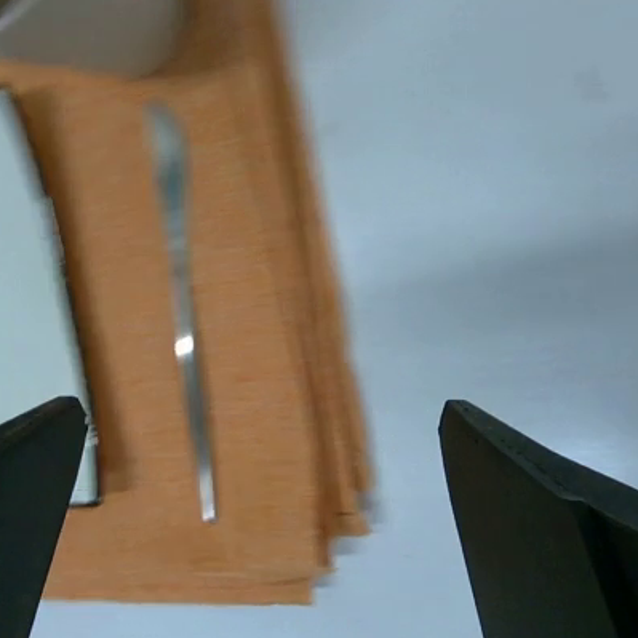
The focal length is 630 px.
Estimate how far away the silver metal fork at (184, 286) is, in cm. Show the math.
True span ≈ 21.0 cm
Edges: (164, 106), (211, 522)
Apparent span = sqrt((211 - 164)^2 + (522 - 106)^2) = 419 px
Depth = focal length * true span / apparent span = 630 * 21.0 / 419 = 31.6 cm
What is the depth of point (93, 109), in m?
0.31
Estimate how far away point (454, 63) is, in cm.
28.1
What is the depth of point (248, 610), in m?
0.35
